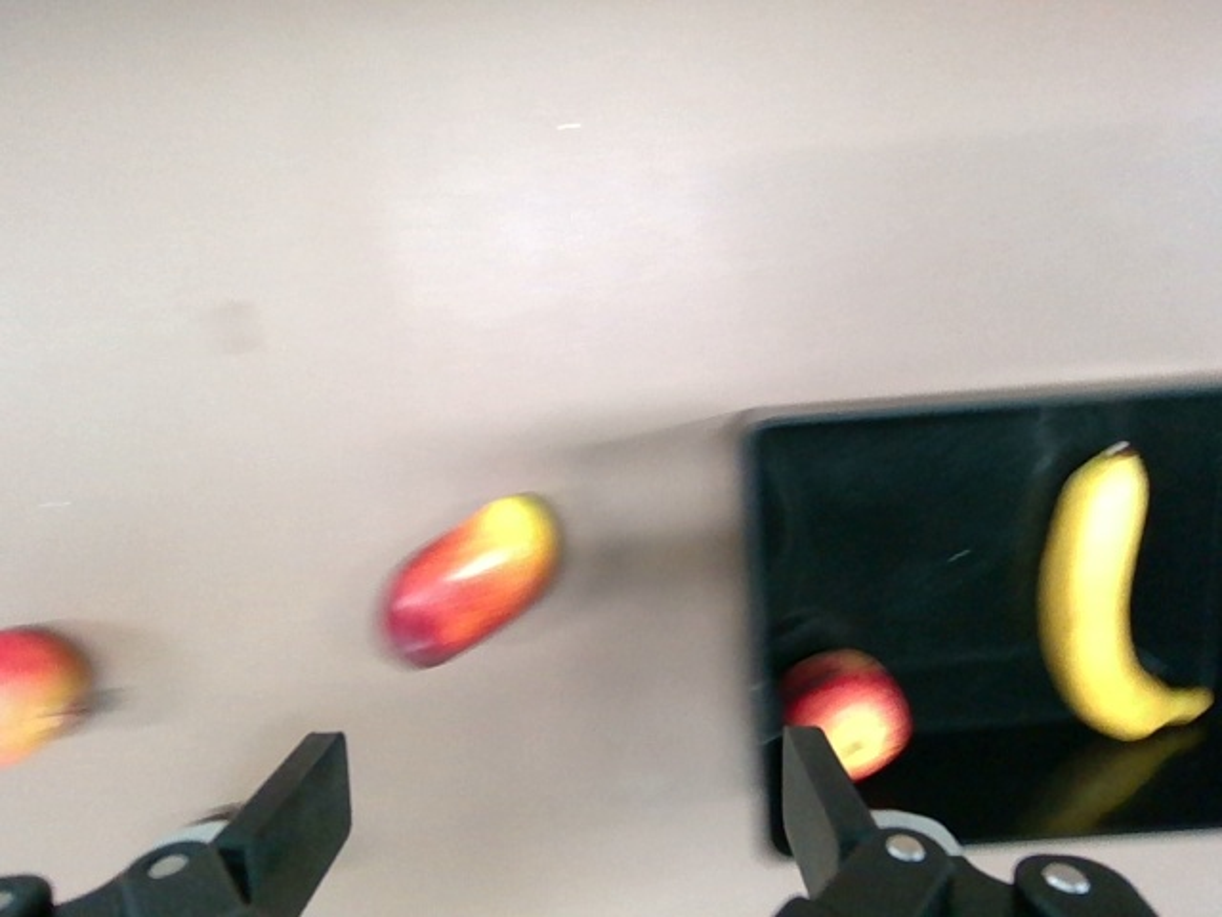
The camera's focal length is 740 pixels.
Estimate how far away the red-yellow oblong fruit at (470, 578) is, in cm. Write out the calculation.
Actual size ≈ 6.2 cm
Edge pixels: (440, 535), (504, 626)
Apparent size = √((504 − 440)² + (626 − 535)²) = 111 px
Depth = focal length × actual size / apparent size = 740 × 6.2 / 111 = 41.3 cm
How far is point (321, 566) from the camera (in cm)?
46.5
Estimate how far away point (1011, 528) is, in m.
0.454
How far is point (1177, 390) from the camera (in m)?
0.434
